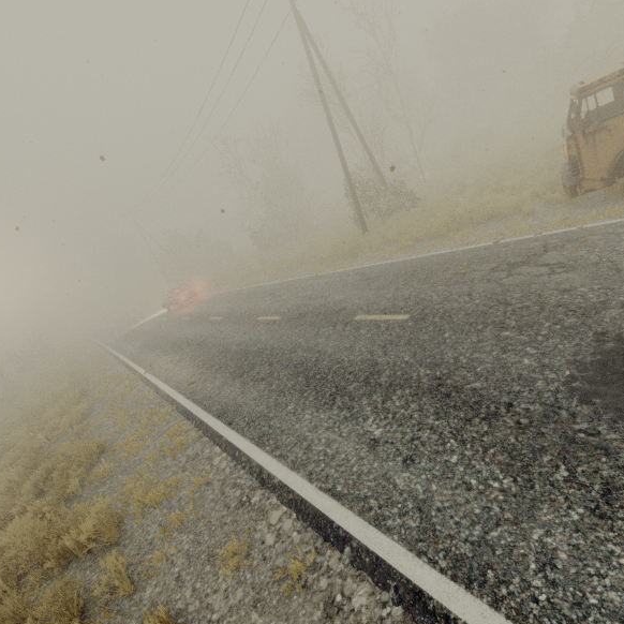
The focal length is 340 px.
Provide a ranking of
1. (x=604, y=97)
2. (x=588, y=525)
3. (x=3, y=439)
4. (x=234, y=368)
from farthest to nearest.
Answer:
(x=604, y=97) → (x=3, y=439) → (x=234, y=368) → (x=588, y=525)

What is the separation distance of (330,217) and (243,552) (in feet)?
102

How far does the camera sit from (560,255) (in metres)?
6.10

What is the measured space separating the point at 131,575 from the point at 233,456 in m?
1.87

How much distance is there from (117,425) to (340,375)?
7.32 metres

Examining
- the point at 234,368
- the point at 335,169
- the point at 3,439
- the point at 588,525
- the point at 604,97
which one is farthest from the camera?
the point at 335,169

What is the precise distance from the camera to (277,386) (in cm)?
673

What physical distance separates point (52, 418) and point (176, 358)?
16.4 feet

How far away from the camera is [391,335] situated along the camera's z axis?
630cm

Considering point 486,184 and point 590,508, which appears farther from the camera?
point 486,184

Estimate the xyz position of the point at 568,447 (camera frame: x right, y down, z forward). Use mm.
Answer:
(2256, 1187, 3021)

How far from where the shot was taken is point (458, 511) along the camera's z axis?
303 cm

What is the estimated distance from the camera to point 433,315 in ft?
20.3

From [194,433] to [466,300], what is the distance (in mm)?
5817

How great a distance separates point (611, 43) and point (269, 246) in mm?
29283

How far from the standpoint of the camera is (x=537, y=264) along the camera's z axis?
20.3ft

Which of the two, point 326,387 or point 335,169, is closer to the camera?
point 326,387

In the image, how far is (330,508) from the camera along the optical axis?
3731 millimetres

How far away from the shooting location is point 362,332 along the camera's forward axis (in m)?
6.96

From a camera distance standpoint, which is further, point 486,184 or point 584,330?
point 486,184
